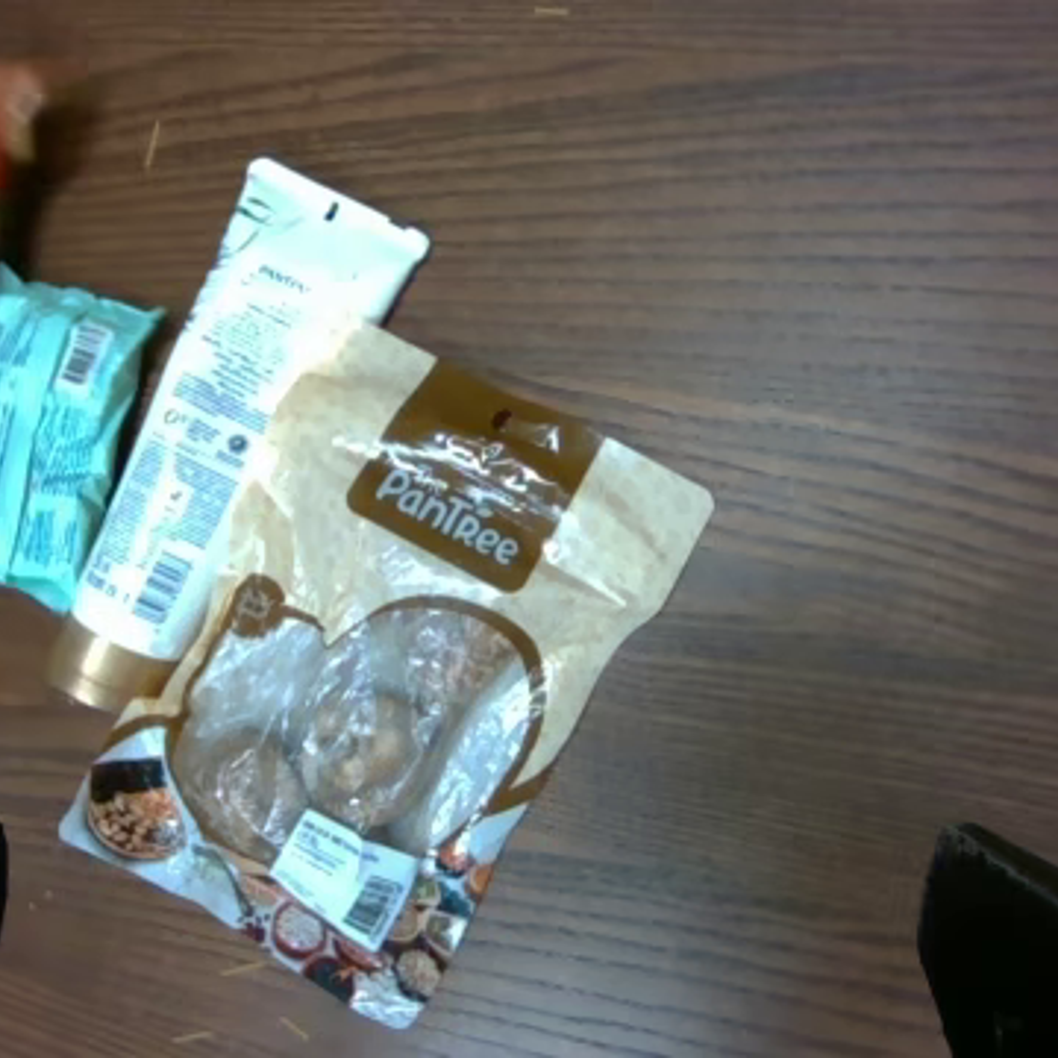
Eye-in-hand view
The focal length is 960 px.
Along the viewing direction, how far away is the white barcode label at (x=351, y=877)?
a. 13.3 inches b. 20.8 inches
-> a.
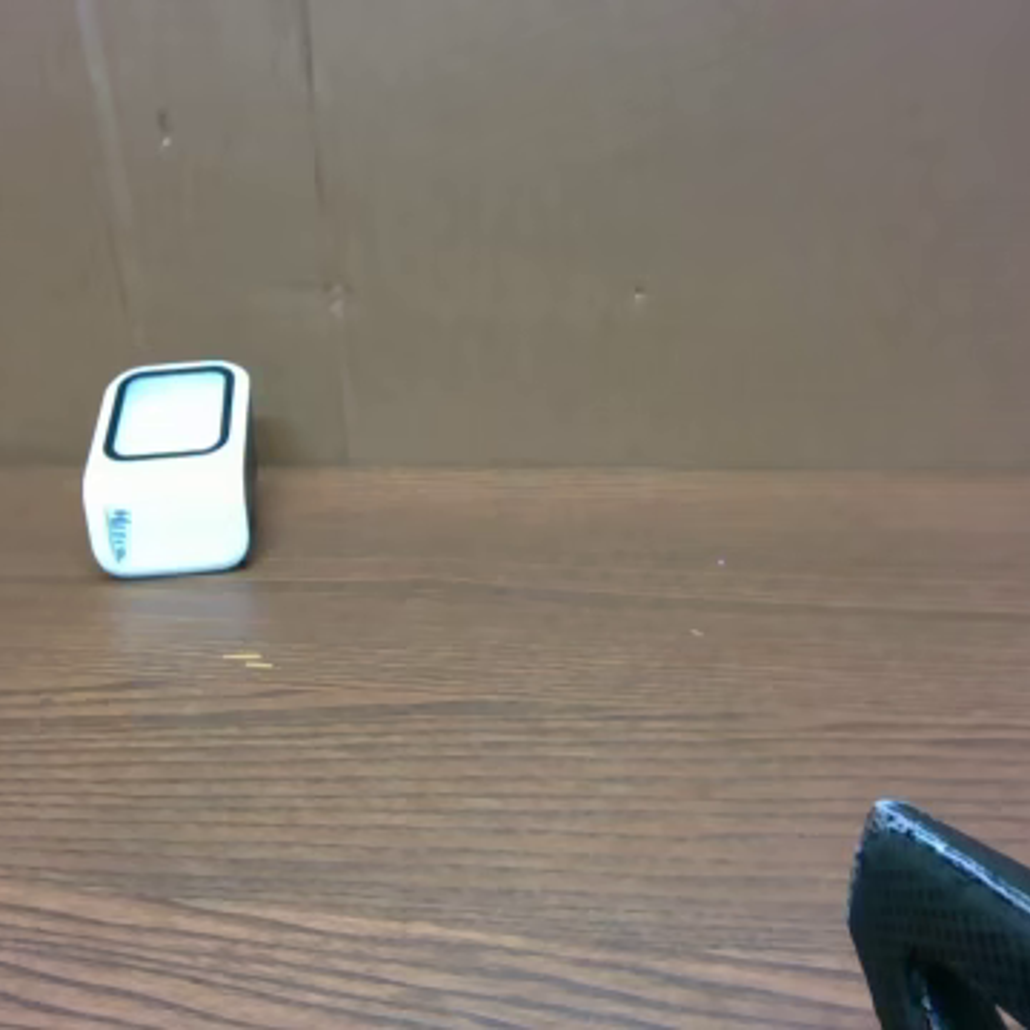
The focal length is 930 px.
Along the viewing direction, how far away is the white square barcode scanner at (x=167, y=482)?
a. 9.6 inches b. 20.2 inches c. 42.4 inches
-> b.
